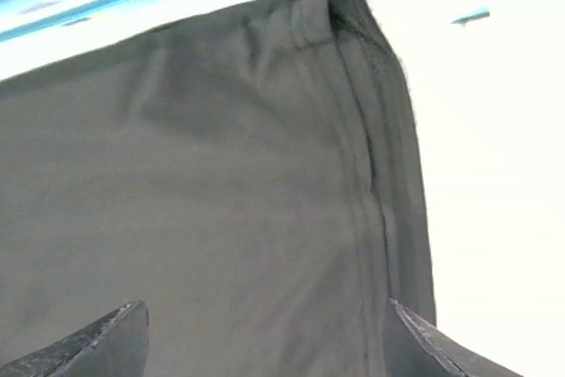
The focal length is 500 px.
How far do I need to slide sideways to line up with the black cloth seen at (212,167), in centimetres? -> 3.2 left
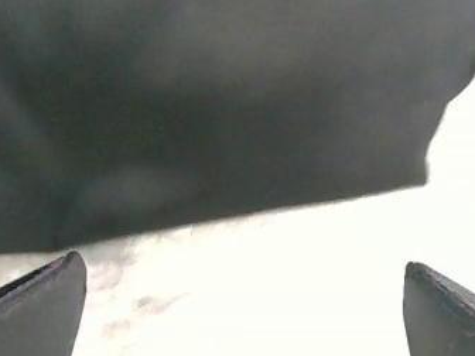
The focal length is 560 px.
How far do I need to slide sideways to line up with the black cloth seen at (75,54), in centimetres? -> 5.8 left
